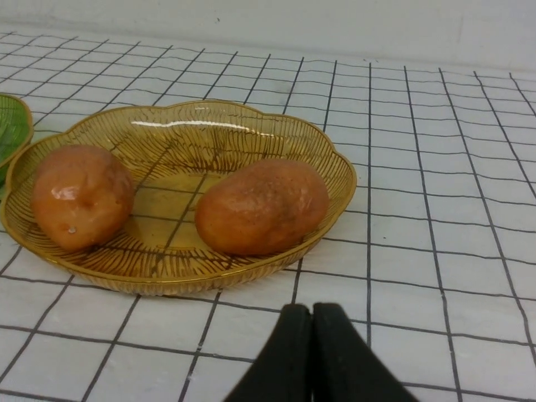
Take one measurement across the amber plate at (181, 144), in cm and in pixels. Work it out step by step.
Actual size: about 24.3 cm
Edge pixels: (0, 212), (355, 183)
Apparent size = sqrt((355 - 0)^2 + (212 - 183)^2) = 356 px
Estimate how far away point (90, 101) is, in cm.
57.4
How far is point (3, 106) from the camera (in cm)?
46.9
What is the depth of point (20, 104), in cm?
46.1
